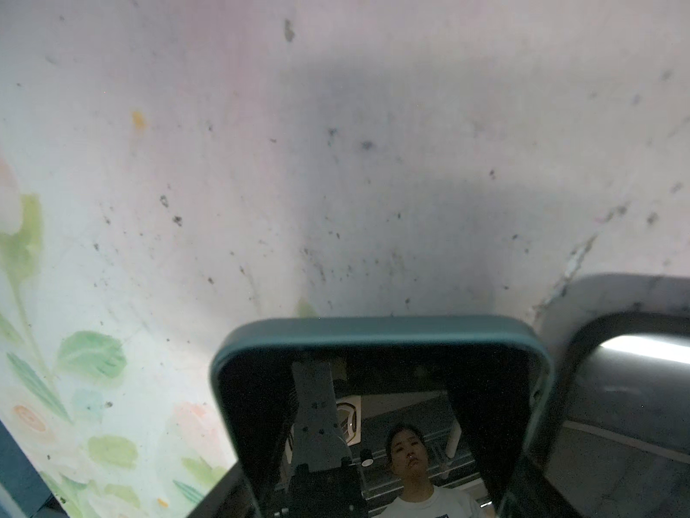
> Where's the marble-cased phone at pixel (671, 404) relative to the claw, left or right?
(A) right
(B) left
A
